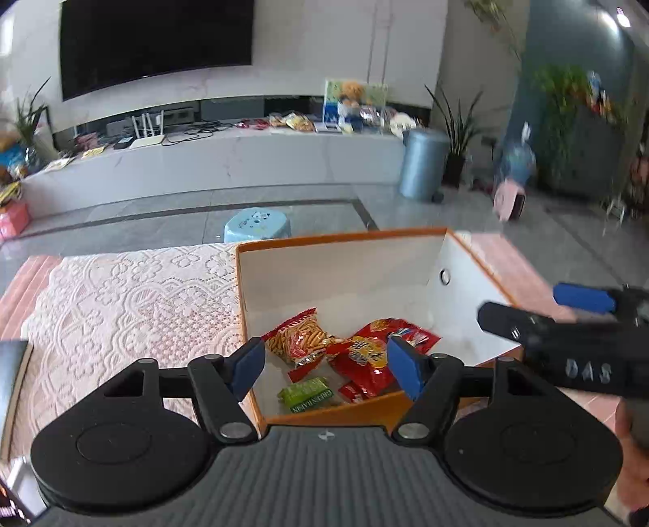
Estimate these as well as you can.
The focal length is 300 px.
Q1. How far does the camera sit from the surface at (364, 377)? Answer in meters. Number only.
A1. 0.32

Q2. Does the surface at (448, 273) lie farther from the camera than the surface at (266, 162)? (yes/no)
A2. no

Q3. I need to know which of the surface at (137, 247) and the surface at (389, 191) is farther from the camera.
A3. surface at (389, 191)

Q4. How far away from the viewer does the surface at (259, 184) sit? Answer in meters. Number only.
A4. 1.67

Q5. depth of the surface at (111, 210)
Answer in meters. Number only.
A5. 1.41

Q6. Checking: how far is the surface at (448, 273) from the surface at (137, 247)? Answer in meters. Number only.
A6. 1.29

